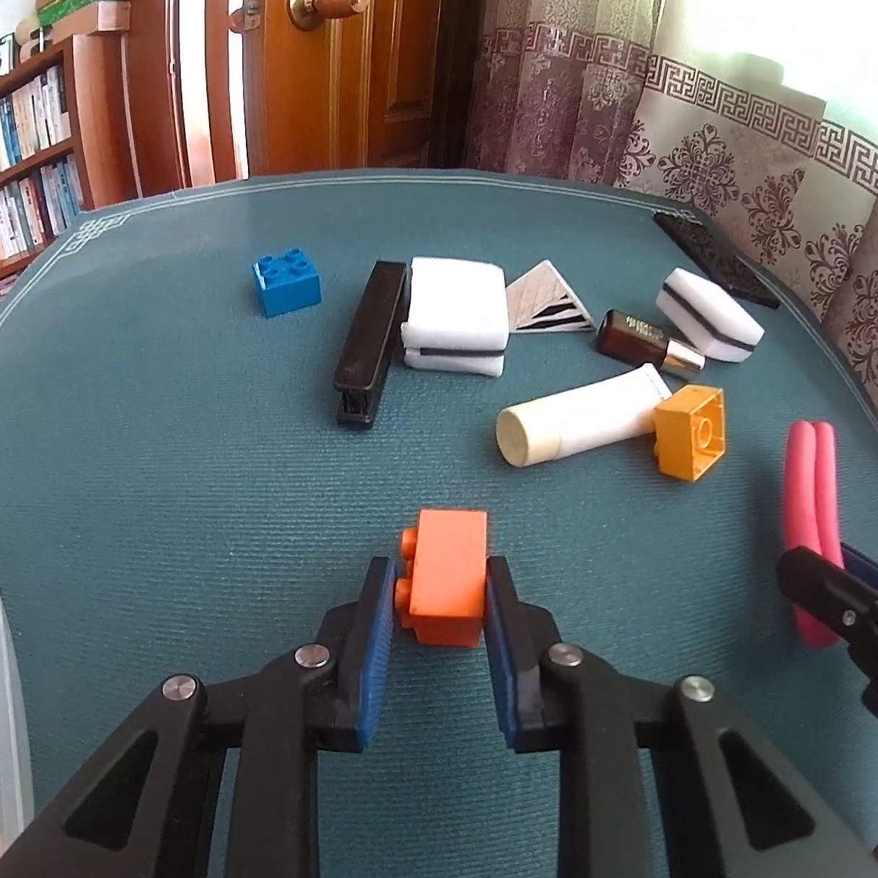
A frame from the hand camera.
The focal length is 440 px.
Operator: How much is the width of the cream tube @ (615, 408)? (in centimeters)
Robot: It measures about 2.5 cm.
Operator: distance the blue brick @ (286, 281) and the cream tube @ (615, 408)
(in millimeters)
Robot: roughly 169 mm
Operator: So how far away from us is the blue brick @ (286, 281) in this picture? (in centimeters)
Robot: Close to 20.5 cm.
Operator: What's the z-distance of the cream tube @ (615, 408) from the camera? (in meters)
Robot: About 0.173 m.
